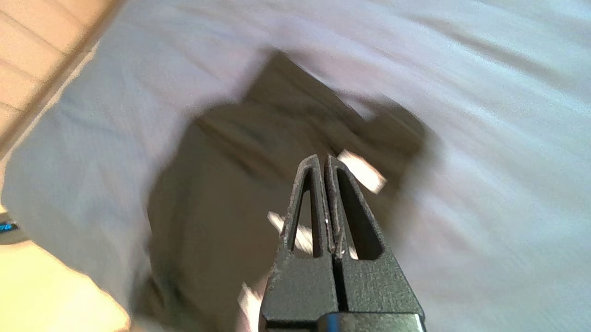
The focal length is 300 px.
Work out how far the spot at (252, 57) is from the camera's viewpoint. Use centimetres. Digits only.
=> 38.8
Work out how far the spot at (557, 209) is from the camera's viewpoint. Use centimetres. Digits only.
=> 32.1
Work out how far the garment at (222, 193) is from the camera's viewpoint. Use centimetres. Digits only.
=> 32.6
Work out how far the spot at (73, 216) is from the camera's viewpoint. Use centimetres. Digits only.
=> 36.6
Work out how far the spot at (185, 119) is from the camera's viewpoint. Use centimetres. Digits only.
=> 37.2
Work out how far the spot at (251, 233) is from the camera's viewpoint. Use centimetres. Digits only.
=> 30.5
